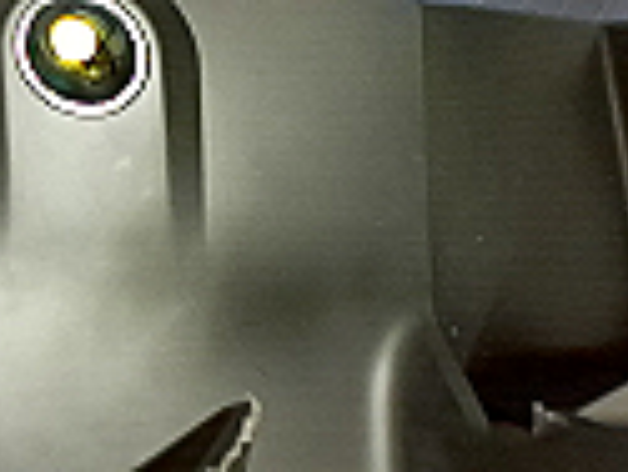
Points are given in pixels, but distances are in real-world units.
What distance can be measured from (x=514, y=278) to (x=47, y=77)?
0.294m

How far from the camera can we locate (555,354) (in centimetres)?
31.6

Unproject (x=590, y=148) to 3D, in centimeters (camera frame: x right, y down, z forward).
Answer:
(19.8, -6.3, 32.7)

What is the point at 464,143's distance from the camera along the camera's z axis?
30.4 centimetres

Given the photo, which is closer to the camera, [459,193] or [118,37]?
[118,37]

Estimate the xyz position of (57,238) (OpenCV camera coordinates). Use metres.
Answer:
(-0.115, 0.001, 0.199)

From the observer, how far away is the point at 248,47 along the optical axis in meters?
0.225

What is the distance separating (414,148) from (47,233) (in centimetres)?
18.8

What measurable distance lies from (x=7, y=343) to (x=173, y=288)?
75 millimetres

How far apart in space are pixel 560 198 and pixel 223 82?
0.243 m

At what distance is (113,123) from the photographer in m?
0.201

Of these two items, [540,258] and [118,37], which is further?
[540,258]

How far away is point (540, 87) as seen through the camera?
322mm

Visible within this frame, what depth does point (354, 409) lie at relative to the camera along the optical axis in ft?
0.812

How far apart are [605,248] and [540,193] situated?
6.5 centimetres

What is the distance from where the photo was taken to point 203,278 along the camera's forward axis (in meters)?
0.220

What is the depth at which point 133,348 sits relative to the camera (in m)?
0.212

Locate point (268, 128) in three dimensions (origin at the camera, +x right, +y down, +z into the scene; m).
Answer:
(-0.023, -0.054, 0.228)

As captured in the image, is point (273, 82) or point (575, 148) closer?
point (273, 82)

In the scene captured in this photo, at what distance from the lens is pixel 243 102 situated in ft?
0.735

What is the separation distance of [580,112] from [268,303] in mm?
266
